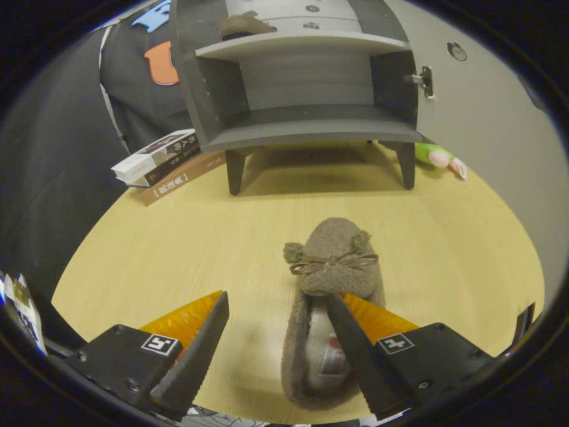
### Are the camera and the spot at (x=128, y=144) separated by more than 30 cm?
yes

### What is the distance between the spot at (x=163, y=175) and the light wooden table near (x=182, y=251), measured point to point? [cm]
about 27.1 cm

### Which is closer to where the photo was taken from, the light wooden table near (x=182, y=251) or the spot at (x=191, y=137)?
the light wooden table near (x=182, y=251)

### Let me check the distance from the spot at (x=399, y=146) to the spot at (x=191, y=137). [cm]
about 48.3 cm

